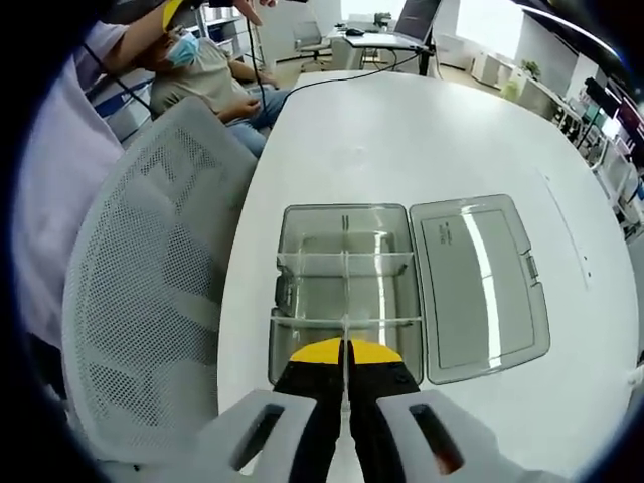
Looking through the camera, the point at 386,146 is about 30.9 cm away.
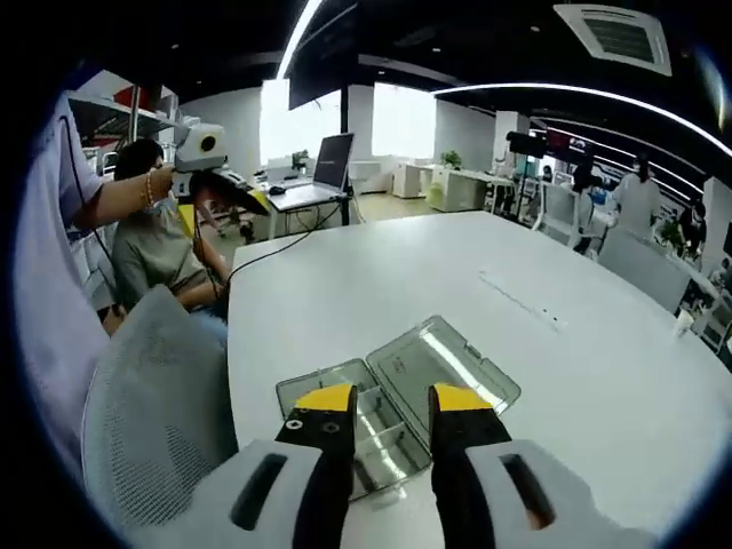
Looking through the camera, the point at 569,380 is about 28.9 cm away.
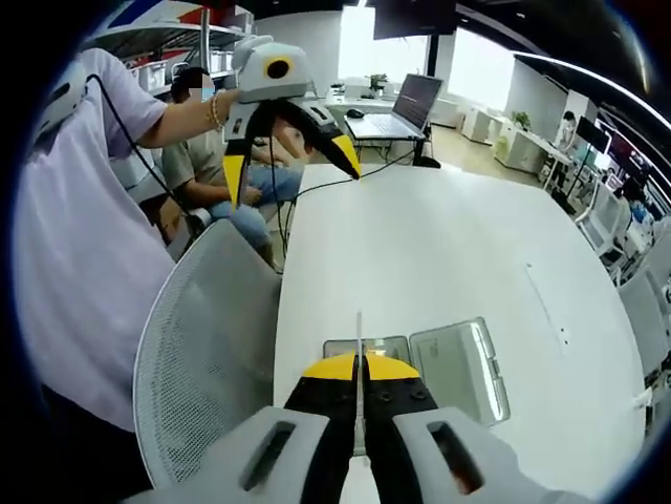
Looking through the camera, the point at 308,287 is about 39.3 cm away.
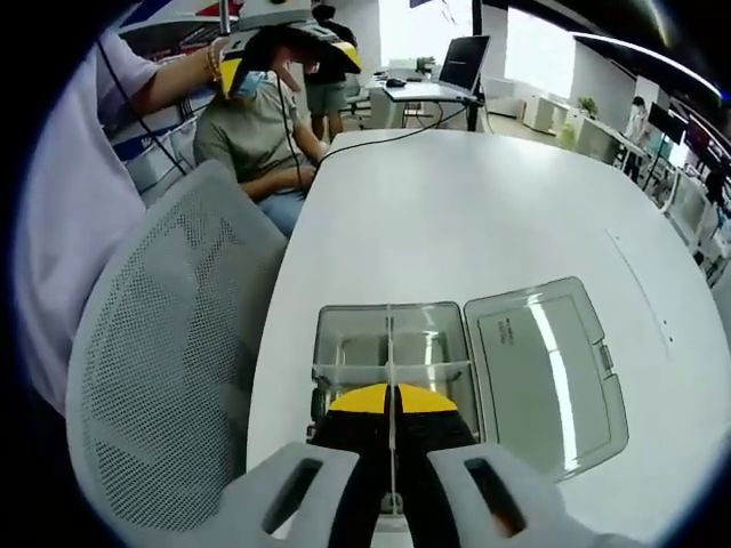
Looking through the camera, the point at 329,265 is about 28.7 cm away.
